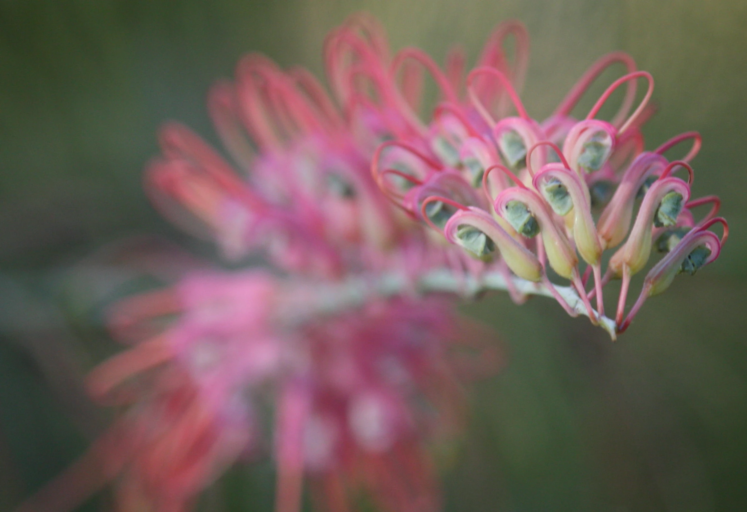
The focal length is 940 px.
Prompt: Quick one: depth of the flower cluster at x=550, y=185, in centimetres? Round it. Use a full sentence.
Response: From the viewpoint of this photo, the flower cluster at x=550, y=185 is 8 cm away.

